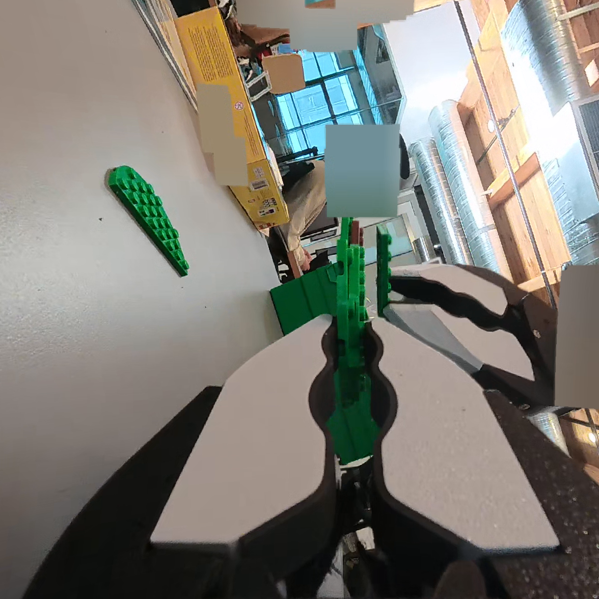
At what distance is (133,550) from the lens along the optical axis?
0.06 meters

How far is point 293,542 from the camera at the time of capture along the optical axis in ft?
0.21

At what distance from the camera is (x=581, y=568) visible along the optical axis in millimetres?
51

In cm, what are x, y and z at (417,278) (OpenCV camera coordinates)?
(6.3, -0.9, 20.9)

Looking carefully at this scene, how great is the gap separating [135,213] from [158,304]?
0.04 metres

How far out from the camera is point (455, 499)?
63 mm

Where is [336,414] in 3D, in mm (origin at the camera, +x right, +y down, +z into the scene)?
(59, 176, 583)

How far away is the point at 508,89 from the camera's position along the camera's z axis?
15.099ft

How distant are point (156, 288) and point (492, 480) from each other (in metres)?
0.16

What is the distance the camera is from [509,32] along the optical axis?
2954mm

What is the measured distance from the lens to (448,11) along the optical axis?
184.53 inches

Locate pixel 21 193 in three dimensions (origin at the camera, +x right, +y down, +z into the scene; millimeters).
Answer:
(-73, -26, 126)

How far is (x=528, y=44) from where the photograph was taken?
278.8 cm

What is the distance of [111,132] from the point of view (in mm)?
215
